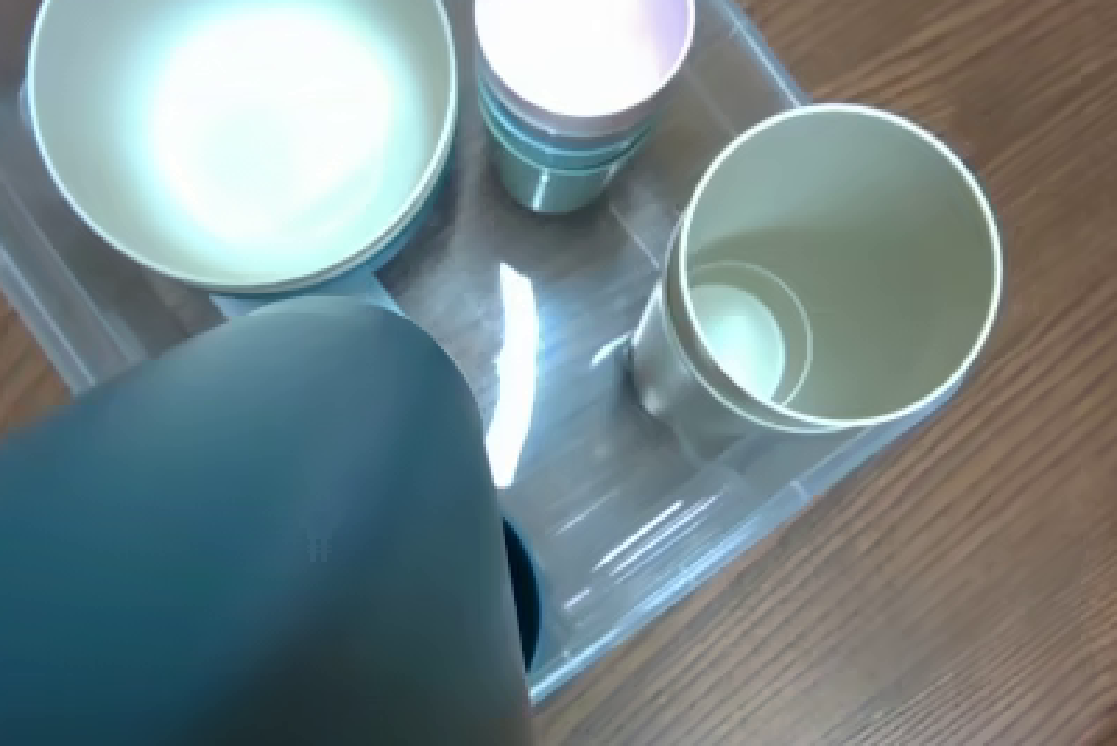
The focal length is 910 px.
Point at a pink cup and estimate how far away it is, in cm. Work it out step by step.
Pixel: (585, 18)
Endpoints: (478, 47), (688, 47)
Size in the image = 688 − 478 = 210 px
Physical size ≈ 7.4 cm
Depth = focal length × physical size / size in the image = 910 × 7.4 / 210 = 32.1 cm
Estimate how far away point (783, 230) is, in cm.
35.4
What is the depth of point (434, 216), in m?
0.45
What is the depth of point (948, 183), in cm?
26.5
